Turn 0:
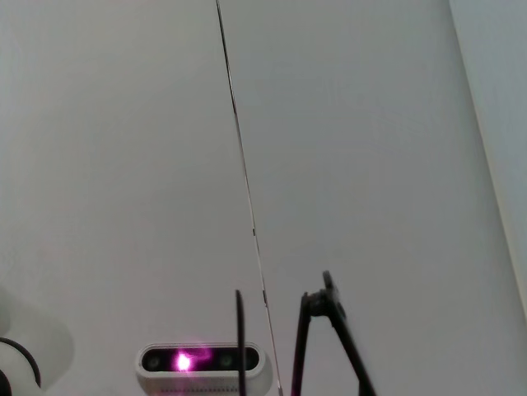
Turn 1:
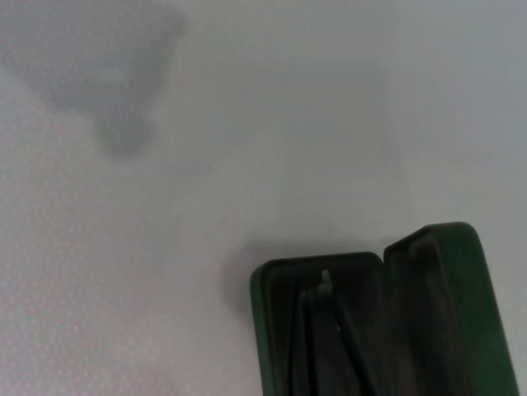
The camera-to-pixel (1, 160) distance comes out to 207 millimetres.
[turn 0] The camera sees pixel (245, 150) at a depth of 759 millimetres.
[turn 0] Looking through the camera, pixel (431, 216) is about 769 millimetres away.
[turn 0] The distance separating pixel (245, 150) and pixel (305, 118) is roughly 107 millimetres.
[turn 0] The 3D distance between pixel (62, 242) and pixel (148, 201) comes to 132 millimetres.
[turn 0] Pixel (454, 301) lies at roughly 757 millimetres from the camera.
